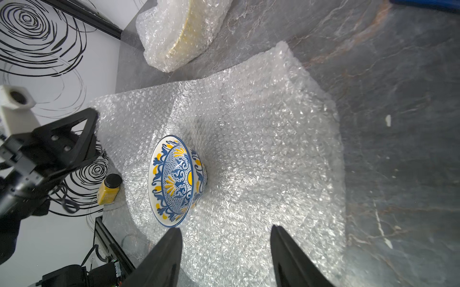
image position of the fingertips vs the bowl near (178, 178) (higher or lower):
lower
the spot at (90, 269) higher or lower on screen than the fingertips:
lower
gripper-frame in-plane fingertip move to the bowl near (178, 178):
left 3 inches and down 3 inches
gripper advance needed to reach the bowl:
6 inches
